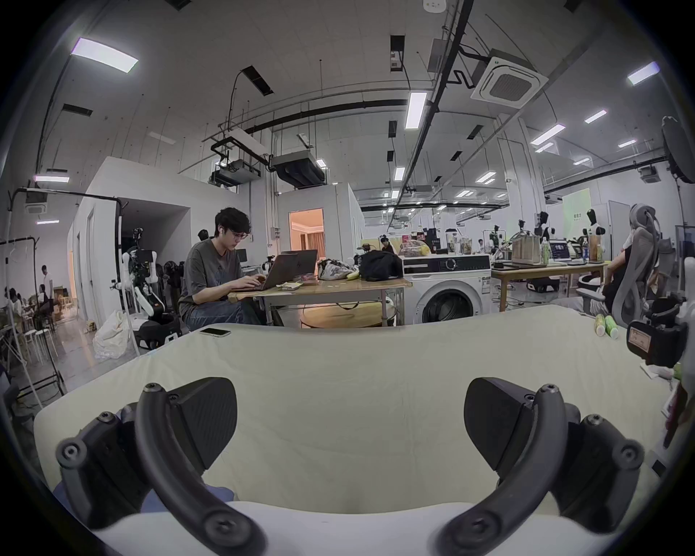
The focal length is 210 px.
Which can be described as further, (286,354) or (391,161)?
(391,161)

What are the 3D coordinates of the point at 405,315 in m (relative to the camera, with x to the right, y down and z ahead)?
(0.352, 0.223, 1.204)

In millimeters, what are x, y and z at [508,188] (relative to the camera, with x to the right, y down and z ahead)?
(5087, -2870, 4809)

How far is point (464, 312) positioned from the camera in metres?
1.213

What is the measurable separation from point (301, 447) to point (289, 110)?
6.258 meters

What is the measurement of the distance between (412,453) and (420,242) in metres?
1.288

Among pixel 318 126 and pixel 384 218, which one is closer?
pixel 318 126

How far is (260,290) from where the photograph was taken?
106.6cm

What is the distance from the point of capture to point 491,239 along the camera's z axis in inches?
214.31

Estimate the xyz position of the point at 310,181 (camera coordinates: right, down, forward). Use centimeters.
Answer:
(-113.1, -289.9, 567.6)

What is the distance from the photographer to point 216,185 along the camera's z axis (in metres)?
4.762

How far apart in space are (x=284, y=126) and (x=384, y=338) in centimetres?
671.9

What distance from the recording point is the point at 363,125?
5.445 metres

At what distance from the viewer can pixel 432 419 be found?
1.022 feet

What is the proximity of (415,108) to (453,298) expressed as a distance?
3491 millimetres

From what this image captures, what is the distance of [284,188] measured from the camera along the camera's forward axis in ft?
20.728

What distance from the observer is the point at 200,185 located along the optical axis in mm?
3898

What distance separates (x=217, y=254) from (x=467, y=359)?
1437 millimetres

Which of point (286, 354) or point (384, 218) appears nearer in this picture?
point (286, 354)

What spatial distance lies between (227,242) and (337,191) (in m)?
5.396

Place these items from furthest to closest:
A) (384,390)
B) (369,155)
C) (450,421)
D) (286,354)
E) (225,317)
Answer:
1. (369,155)
2. (225,317)
3. (286,354)
4. (384,390)
5. (450,421)

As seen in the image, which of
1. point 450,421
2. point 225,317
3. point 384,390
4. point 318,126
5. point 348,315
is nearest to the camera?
point 450,421

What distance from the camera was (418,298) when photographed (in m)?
1.177
